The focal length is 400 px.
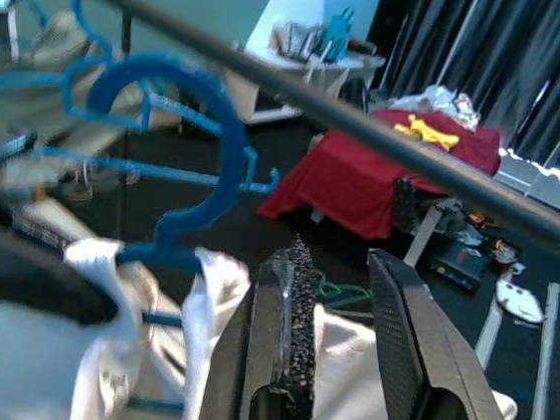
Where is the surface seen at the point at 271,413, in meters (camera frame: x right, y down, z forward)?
(-0.002, 0.035, 0.069)

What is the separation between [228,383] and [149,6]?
1.084 feet

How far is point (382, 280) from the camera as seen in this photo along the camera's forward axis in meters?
0.097

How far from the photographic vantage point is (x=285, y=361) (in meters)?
0.073

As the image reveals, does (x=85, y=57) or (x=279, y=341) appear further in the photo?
(x=85, y=57)

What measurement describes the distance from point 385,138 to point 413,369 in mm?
182

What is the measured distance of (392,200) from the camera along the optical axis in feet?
4.046

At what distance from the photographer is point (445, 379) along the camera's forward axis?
0.068 m

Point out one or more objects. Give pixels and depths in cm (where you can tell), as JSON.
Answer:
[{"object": "rail", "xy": [369, 131], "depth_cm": 24.0}, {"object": "blue hook", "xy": [232, 140]}]

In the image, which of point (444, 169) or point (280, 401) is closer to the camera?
point (280, 401)

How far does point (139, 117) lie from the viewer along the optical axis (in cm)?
56.1

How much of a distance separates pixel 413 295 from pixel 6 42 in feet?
1.688

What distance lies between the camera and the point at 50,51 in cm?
45.3

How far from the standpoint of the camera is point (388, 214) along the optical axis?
127.3cm

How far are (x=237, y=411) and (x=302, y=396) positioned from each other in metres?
0.013

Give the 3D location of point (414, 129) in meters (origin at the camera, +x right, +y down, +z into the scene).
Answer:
(0.486, -0.290, 1.442)

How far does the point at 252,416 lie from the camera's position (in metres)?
0.067

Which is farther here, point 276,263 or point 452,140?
point 452,140
